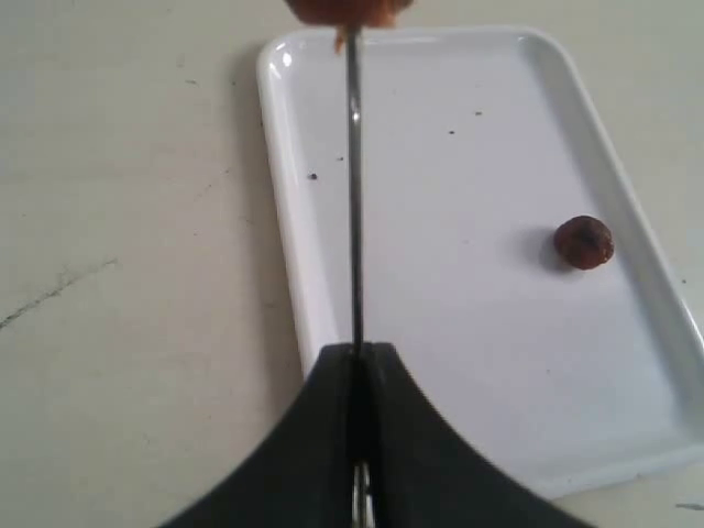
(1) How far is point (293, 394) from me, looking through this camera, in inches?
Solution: 9.2 inches
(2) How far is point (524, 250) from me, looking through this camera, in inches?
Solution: 11.1 inches
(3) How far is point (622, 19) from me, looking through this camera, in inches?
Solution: 15.1 inches
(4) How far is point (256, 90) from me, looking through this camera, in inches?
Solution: 11.9 inches
